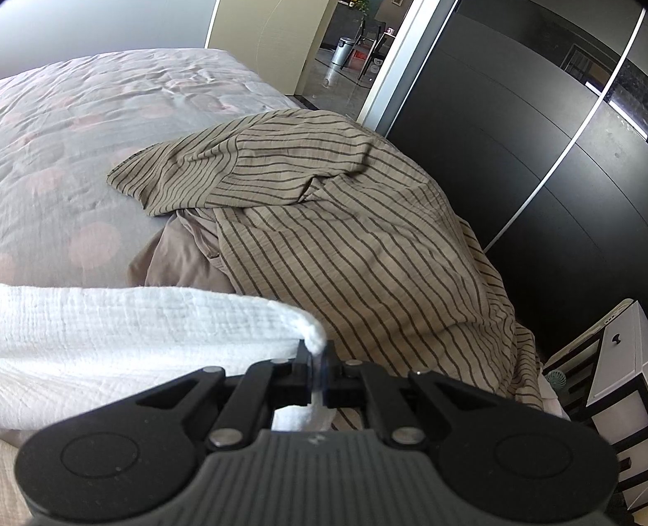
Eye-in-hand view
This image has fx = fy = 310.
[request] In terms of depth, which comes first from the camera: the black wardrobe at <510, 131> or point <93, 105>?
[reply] point <93, 105>
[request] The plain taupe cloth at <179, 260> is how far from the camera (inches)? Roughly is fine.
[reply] 11
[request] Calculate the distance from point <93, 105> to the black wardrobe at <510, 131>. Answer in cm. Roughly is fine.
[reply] 143
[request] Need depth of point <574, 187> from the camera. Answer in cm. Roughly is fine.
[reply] 89
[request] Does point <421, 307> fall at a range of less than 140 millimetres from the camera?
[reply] no
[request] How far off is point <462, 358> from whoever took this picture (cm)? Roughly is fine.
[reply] 24
